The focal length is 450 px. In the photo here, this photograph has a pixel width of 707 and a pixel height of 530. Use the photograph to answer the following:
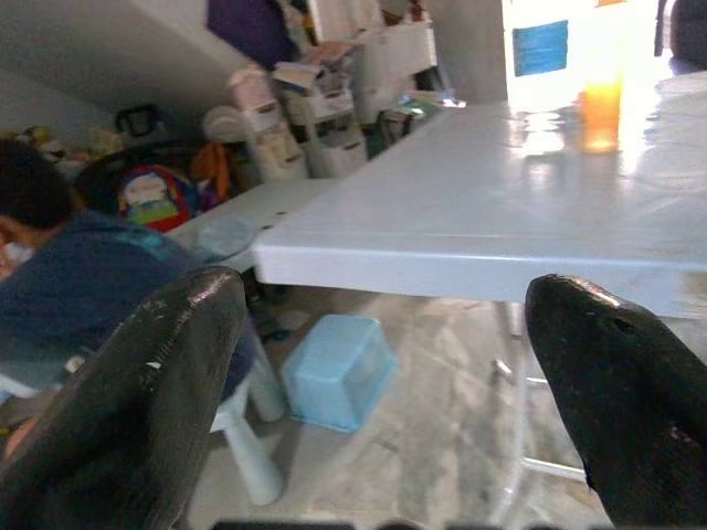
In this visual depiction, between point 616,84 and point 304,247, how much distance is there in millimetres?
364

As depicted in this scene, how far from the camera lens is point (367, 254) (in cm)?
37.2

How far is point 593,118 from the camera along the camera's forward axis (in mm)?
481

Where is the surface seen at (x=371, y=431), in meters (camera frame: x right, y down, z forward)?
(0.037, 0.413, 1.114)

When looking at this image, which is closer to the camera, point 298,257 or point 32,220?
point 298,257

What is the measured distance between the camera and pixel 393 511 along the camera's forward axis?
35.98 inches

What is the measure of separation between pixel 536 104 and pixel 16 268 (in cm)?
89.3

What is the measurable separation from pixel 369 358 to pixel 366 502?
1.181 ft

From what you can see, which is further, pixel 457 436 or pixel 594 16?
pixel 457 436

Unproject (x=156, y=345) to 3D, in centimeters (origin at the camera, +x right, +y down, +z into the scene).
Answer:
(-2.8, 1.1, 6.3)

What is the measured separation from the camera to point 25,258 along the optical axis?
2.719 ft

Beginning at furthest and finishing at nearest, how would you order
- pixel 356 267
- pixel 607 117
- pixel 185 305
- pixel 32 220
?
pixel 32 220
pixel 607 117
pixel 356 267
pixel 185 305

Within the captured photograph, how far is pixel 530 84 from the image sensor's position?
48.4 cm

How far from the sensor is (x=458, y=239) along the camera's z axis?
36.3 centimetres

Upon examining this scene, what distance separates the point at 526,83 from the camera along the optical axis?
0.485 meters

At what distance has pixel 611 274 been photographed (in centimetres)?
28.3

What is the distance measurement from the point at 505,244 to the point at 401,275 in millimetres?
82

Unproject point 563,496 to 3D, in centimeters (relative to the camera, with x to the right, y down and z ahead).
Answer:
(40.9, 45.6, 87.7)

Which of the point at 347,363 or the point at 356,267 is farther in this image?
the point at 347,363

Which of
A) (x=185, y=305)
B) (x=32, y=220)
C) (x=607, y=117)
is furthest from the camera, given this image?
(x=32, y=220)

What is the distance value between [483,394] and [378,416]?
0.910 ft

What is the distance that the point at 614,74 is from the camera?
45.4cm

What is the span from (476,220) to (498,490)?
73.6 centimetres
